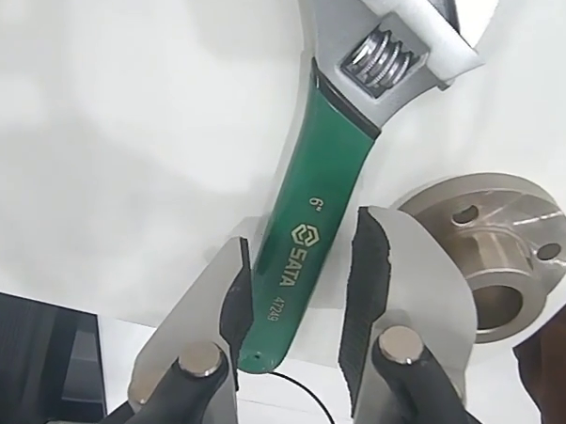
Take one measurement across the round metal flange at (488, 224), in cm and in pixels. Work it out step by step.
Physical span ≈ 4.4 cm
Opposite edges: (460, 177), (541, 312)
Span in the image = sqrt((541 - 460)^2 + (312 - 177)^2) = 157 px
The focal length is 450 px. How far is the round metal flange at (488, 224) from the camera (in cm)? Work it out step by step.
Distance = focal length * physical span / span in the image = 450 * 4.4 / 157 = 12.6 cm
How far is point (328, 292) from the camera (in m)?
0.152
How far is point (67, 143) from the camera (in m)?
0.117
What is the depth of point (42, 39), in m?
0.100
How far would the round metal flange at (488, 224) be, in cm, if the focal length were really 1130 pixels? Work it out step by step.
Distance = focal length * physical span / span in the image = 1130 * 4.4 / 157 = 31.7 cm
